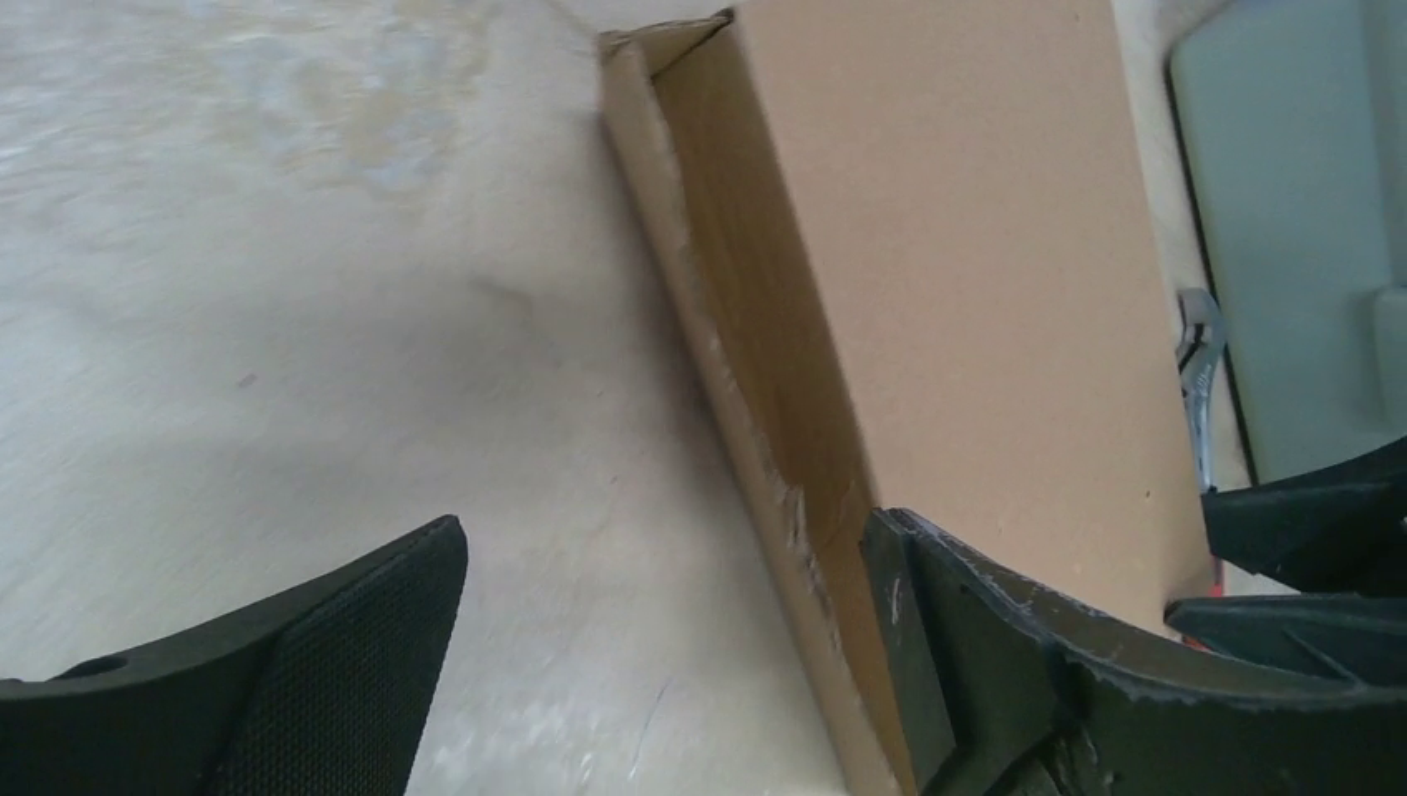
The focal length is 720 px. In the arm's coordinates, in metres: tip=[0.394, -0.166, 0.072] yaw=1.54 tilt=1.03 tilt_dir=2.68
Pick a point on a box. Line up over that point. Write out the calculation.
Box: at (876, 150)
Spot straight below the gripper: (561, 501)
Offset right in the picture ~ 0.053 m
Offset up in the picture ~ 0.090 m
Picture right, in the arm's axes = (cos(yaw), sin(yaw)) = (cos(1.54), sin(1.54)) = (0.031, 1.000)
Picture up, in the arm's axes = (-sin(yaw), cos(yaw)) = (-1.000, 0.031)
Move = offset right * picture right + offset up * picture up = 0.053 * (0.031, 1.000) + 0.090 * (-1.000, 0.031) = (-0.088, 0.056) m
Goal = tip + move = (0.394, -0.166) + (-0.088, 0.056) = (0.306, -0.110) m
Distance to move = sqrt((-0.088)**2 + 0.056**2) = 0.104 m
Lined up to begin with (within 0.02 m)? 0.104 >= 0.02, so no
